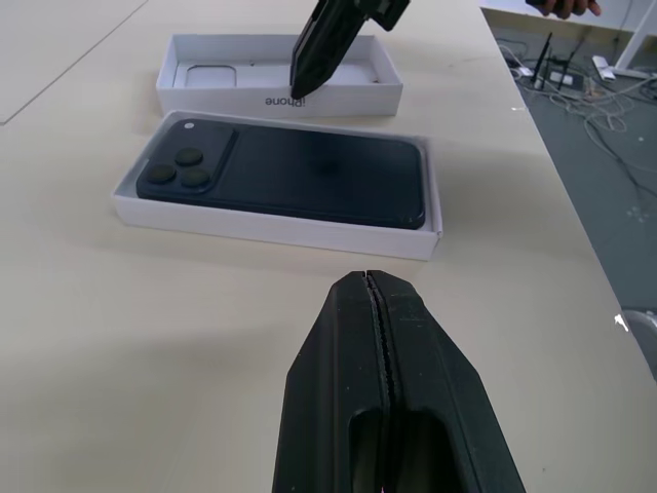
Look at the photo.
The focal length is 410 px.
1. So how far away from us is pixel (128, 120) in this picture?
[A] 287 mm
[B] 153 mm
A
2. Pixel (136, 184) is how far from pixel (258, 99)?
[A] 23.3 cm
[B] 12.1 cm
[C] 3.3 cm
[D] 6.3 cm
B
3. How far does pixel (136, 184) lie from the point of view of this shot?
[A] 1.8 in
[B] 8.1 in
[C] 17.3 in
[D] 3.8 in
B
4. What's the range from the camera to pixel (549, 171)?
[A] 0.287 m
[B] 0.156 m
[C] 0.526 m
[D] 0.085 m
A
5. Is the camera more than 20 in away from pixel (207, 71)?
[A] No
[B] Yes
A
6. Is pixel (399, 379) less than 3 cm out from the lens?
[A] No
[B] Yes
A
